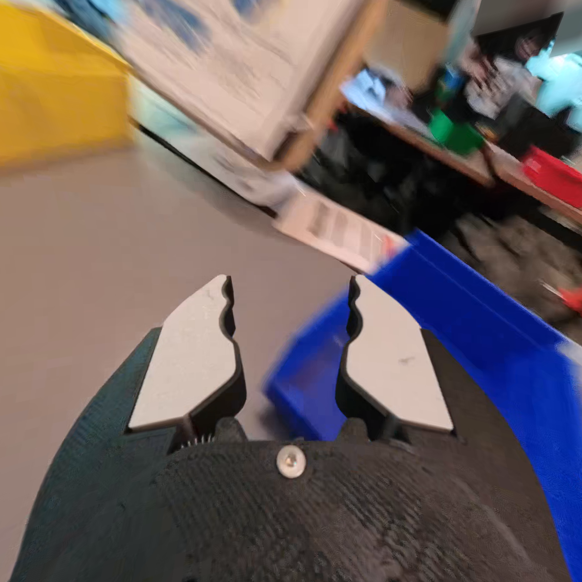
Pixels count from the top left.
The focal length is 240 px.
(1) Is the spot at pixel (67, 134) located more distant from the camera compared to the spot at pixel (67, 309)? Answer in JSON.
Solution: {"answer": true}
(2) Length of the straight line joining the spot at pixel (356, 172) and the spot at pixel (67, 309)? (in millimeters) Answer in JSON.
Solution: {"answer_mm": 2106}
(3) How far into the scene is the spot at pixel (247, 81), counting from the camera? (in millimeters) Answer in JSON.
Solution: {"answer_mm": 308}
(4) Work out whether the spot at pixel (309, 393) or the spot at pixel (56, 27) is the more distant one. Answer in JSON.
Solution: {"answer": "spot at pixel (56, 27)"}
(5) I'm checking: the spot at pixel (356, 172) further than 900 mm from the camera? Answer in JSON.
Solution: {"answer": true}
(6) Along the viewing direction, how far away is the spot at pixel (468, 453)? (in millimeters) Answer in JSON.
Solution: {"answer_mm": 55}
